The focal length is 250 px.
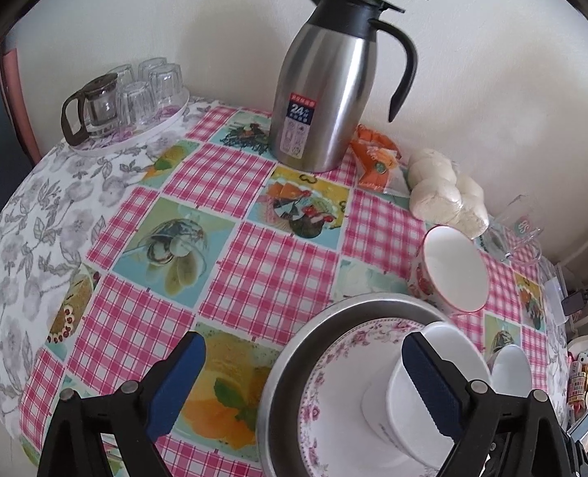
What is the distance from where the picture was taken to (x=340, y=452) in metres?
0.144

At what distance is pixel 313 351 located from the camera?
17.5cm

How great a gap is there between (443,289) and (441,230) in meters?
0.083

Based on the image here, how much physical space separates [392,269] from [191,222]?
0.255 meters

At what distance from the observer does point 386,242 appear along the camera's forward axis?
31.9 cm

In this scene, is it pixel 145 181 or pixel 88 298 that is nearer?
pixel 88 298

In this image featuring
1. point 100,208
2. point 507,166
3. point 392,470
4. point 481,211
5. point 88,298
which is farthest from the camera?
point 507,166

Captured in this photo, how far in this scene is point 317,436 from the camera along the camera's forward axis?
148mm

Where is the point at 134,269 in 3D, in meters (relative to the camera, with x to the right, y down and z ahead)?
(-0.177, 0.030, 0.238)

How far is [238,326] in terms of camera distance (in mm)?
230

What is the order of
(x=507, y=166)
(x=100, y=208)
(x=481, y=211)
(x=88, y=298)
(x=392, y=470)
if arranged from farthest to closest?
(x=507, y=166) > (x=481, y=211) > (x=100, y=208) > (x=88, y=298) > (x=392, y=470)

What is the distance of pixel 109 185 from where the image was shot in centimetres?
29.7

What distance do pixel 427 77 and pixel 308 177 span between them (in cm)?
29.1

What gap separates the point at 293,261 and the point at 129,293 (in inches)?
7.41

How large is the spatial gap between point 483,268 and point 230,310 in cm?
31.1

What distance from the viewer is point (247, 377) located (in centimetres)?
20.3

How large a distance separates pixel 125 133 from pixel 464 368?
0.579 m

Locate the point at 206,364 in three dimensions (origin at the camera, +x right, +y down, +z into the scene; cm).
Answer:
(-8.3, 11.6, 20.3)

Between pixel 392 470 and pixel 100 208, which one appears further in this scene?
pixel 100 208

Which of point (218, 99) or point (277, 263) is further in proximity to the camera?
point (218, 99)

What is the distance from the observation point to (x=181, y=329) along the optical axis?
8.50 inches

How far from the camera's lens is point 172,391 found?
6.9cm

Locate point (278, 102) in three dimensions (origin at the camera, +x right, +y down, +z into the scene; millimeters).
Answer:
(-23, -189, 310)
